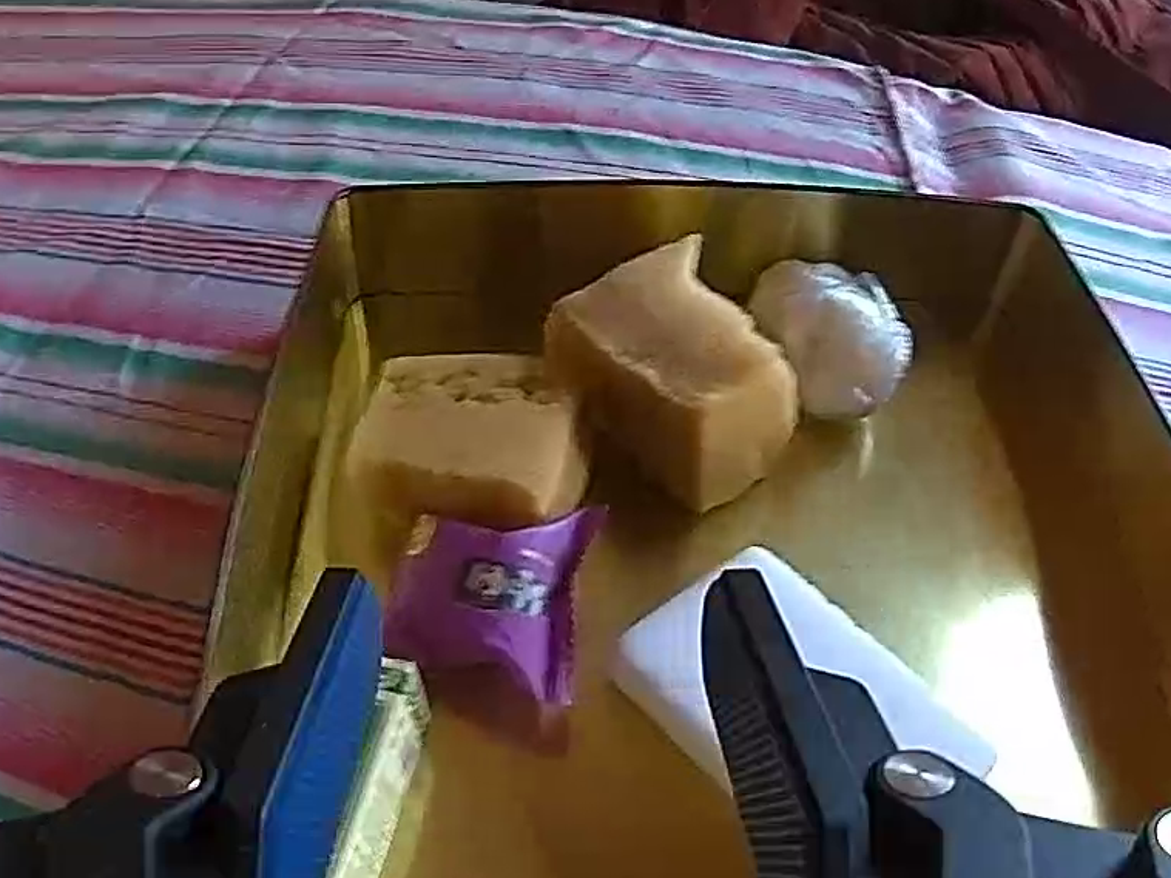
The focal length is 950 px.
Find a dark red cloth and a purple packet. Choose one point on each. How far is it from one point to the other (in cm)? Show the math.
Dark red cloth: pixel (1113, 53), depth ≈ 56.9 cm
Purple packet: pixel (479, 596), depth ≈ 23.5 cm
Offset across the image ≈ 50.6 cm
Depth offset = 56.9 - 23.5 = 33.4 cm
Straight-line distance = √(offset across the image² + depth offset²) = √(50.6² + 33.4²) = 60.6 cm
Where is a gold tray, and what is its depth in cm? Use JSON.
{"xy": [1019, 526], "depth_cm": 29.4}
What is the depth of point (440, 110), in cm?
47.4
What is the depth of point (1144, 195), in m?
0.46
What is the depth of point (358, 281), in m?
0.36
